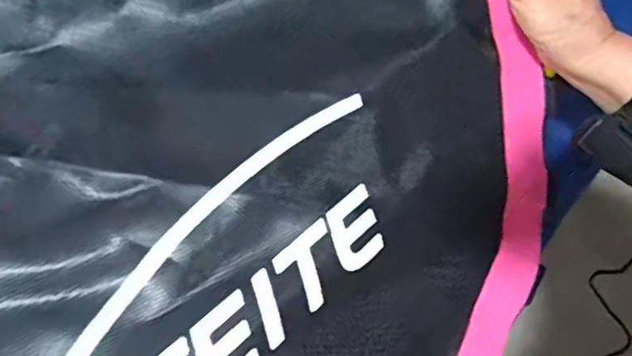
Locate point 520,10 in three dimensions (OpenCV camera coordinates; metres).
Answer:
(0.142, -0.117, 0.393)

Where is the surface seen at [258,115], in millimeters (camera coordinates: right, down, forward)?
(-36, -43, 421)

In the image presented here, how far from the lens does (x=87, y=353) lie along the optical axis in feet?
1.204

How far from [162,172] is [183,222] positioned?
4.4 centimetres

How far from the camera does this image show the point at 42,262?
1.263 ft

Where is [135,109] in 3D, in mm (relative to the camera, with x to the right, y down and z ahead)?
(-111, -45, 417)

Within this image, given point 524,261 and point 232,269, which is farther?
point 524,261

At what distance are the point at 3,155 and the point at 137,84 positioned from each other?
8.3 centimetres

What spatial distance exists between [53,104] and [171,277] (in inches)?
5.21

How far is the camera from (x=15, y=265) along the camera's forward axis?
38.4 cm

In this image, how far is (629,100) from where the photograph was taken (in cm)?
39.3

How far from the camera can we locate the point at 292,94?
0.420 metres

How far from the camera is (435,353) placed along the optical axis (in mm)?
425

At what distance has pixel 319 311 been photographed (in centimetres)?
39.5

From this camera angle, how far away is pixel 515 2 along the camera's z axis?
0.395 metres

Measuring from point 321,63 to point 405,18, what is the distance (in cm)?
6.7

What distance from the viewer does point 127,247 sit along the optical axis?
1.265ft

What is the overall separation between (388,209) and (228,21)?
166mm

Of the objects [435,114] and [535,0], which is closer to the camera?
[535,0]

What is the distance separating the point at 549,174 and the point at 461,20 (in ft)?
0.457

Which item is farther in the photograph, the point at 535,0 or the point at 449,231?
the point at 449,231
